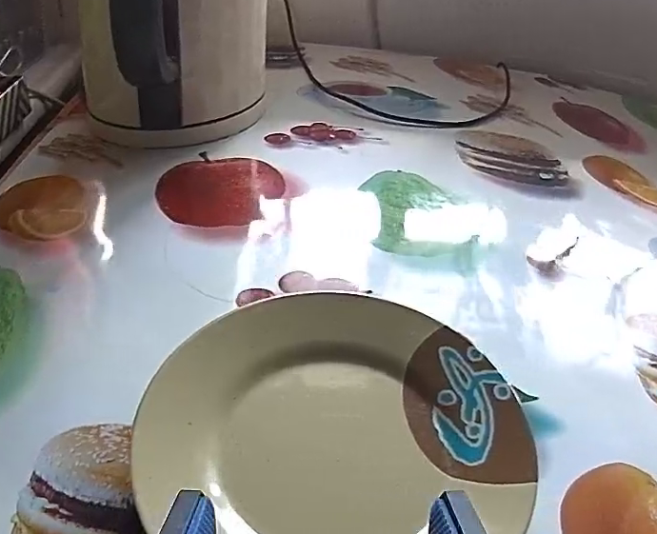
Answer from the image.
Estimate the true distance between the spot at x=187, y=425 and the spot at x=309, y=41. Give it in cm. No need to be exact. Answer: About 51 centimetres.
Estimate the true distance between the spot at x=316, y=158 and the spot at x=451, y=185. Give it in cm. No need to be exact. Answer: About 10 centimetres.
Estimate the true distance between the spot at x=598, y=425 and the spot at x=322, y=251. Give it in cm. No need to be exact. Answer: About 18 centimetres.
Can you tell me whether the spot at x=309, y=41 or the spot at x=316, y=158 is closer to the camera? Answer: The spot at x=316, y=158.
